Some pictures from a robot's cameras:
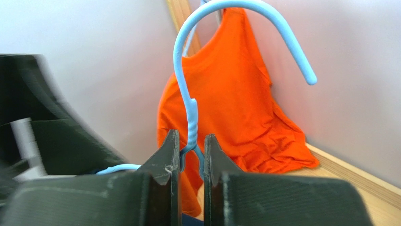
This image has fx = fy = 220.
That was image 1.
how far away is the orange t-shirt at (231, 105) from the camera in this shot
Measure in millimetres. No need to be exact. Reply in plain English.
The estimated depth of the orange t-shirt at (231, 105) from the camera is 536 millimeters.
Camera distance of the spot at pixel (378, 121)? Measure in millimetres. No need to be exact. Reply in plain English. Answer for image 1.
From where the picture was taken, the spot at pixel (378, 121) is about 433 millimeters away.
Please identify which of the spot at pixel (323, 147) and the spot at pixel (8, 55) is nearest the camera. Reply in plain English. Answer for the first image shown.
Checking the spot at pixel (323, 147) against the spot at pixel (8, 55), the one with less depth is the spot at pixel (8, 55).
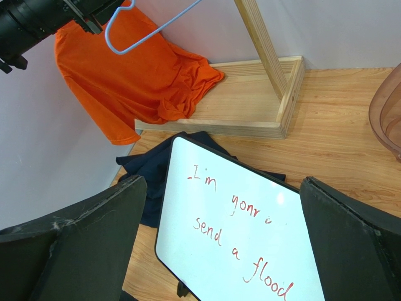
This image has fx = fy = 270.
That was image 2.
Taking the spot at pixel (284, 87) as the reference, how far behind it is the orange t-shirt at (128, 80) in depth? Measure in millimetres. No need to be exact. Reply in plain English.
Taking the spot at pixel (284, 87) as the reference, the orange t-shirt at (128, 80) is farther away by 107 millimeters.
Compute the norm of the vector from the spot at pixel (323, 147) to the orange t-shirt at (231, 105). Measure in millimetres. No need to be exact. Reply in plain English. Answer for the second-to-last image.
A string stretched from the spot at pixel (323, 147) to the orange t-shirt at (231, 105) would measure 286 millimeters.
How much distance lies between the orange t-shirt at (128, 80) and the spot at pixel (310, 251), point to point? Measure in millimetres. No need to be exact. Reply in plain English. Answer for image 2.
The actual distance between the orange t-shirt at (128, 80) and the spot at pixel (310, 251) is close to 627 millimeters.
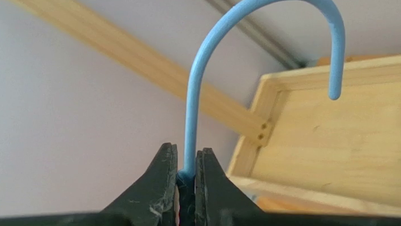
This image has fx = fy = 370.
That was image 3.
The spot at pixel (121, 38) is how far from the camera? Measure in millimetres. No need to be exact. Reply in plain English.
The camera is separated from the spot at pixel (121, 38) by 556 millimeters.
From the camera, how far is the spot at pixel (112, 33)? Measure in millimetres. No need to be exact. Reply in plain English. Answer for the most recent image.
Measured from the camera, the spot at pixel (112, 33) is 548 millimeters away.
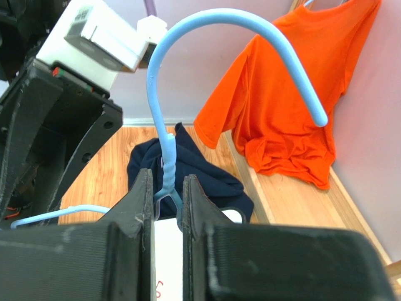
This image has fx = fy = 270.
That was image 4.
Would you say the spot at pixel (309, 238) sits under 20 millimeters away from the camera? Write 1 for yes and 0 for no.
0
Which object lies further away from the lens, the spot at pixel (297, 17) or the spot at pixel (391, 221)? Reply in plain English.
Depth comparison of the spot at pixel (297, 17) and the spot at pixel (391, 221): the farther is the spot at pixel (391, 221).
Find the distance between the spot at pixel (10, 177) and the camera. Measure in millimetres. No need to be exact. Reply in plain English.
In camera coordinates, the spot at pixel (10, 177) has a depth of 170 millimeters.
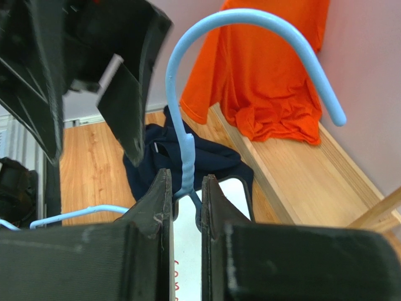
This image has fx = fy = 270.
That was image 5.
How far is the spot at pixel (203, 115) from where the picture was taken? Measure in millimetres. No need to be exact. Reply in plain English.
The spot at pixel (203, 115) lies at roughly 570 millimeters from the camera.
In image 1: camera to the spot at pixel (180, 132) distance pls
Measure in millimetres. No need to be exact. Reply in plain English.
The scene depth at the spot at pixel (180, 132) is 368 millimeters.
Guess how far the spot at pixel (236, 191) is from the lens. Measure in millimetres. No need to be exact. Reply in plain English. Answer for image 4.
The spot at pixel (236, 191) has a depth from the camera of 619 millimeters.
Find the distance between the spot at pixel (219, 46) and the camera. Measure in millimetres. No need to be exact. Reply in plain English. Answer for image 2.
The spot at pixel (219, 46) sits 817 millimeters from the camera.
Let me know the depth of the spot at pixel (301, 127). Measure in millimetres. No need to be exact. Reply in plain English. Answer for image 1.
Measured from the camera, the spot at pixel (301, 127) is 620 millimeters away.
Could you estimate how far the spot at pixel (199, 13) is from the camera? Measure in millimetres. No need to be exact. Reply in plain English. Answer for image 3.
The z-distance from the camera to the spot at pixel (199, 13) is 683 millimeters.
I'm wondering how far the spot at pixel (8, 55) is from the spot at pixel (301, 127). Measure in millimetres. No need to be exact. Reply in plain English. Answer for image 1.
The segment joining the spot at pixel (301, 127) and the spot at pixel (8, 55) has a length of 636 millimeters.
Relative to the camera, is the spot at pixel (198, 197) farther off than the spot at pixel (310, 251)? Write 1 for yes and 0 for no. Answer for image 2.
1
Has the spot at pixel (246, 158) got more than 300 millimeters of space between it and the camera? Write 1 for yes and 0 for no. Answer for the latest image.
1
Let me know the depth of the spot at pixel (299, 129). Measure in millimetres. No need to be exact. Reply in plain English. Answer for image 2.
The spot at pixel (299, 129) lies at roughly 648 millimeters from the camera.
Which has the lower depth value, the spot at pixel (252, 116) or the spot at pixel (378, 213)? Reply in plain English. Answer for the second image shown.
Comparing the spot at pixel (252, 116) with the spot at pixel (378, 213), the nearer to the camera is the spot at pixel (378, 213).
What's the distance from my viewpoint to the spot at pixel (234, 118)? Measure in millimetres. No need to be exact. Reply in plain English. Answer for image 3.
The camera is separated from the spot at pixel (234, 118) by 686 millimeters.
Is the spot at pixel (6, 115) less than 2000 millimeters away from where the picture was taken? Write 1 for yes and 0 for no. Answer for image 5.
1
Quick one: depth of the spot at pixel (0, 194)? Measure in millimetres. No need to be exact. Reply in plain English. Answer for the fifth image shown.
The picture puts the spot at pixel (0, 194) at a depth of 458 millimeters.
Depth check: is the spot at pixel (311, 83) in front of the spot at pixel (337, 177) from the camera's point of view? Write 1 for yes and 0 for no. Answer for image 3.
0
